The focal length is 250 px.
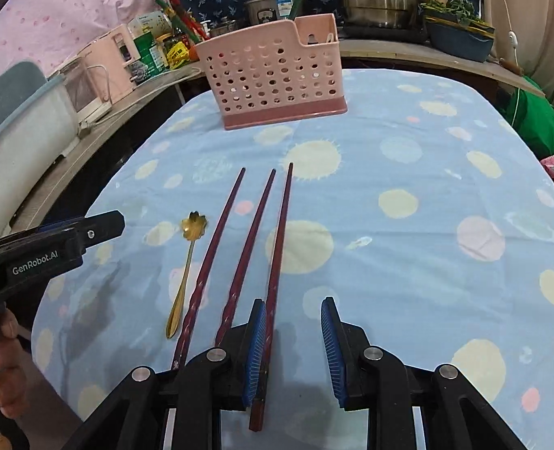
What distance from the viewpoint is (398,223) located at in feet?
0.60

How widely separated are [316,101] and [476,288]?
0.29 meters

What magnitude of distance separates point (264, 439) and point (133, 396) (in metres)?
0.10

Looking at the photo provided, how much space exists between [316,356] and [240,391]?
8.8 cm

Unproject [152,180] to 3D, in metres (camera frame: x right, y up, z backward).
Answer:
(-0.176, 0.065, -0.322)

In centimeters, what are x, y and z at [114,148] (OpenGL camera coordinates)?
(-45.0, 22.0, -56.7)

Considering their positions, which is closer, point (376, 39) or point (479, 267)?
point (479, 267)

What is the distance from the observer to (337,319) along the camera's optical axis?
0.314ft

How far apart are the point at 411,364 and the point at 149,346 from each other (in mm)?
189

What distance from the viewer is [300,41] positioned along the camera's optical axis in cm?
24.9

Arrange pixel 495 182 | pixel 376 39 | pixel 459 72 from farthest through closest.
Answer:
pixel 376 39 → pixel 459 72 → pixel 495 182

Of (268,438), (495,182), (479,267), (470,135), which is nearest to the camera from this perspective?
(268,438)

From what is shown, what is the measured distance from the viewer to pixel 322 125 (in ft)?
1.00

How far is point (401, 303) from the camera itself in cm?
14.4

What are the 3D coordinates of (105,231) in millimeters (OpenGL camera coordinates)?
(-116, -2, -142)

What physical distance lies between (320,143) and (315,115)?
0.08 metres

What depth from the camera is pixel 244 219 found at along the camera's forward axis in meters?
0.23

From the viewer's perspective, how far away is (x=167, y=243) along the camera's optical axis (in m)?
0.23

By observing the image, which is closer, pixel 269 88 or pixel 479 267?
pixel 479 267

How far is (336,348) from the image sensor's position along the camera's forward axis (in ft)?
0.27

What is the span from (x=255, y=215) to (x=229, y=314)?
0.09 meters

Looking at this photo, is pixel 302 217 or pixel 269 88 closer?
pixel 302 217

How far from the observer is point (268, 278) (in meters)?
0.18
